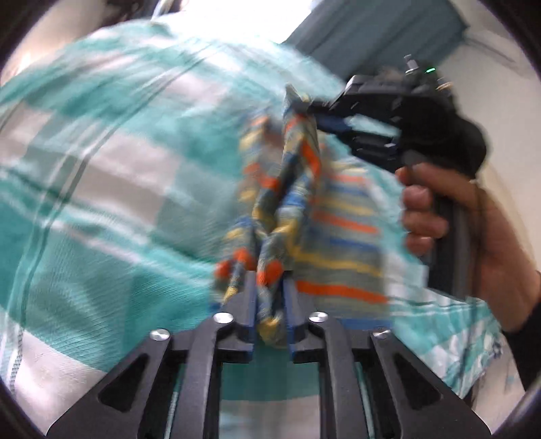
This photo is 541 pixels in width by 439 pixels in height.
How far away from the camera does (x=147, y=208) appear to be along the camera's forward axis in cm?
12.6

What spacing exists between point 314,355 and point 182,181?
14.6 centimetres

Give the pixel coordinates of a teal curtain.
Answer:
(372, 34)

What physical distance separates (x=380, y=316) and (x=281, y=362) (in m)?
0.144

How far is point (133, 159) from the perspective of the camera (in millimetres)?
135

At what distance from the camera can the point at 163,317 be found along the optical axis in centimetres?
10.0

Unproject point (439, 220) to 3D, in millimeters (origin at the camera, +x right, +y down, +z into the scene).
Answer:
(138, -3, 127)

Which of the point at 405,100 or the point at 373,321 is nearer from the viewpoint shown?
the point at 405,100

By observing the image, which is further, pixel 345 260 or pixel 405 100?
pixel 345 260

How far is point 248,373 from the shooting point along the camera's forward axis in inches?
4.10

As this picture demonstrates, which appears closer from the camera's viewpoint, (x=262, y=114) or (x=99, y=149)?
(x=99, y=149)

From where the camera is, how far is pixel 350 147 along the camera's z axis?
0.682 feet

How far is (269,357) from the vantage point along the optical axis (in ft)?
0.385

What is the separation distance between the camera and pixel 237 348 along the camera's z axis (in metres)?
0.067

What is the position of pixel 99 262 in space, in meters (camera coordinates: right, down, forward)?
(-0.101, 0.023, 0.093)

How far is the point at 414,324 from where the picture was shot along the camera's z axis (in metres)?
0.237

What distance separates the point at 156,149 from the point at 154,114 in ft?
0.168

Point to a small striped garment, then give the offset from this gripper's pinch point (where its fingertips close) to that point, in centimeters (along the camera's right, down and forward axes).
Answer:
(342,243), offset (7.8, -1.4, 8.0)

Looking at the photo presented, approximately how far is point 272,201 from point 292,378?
0.135 meters
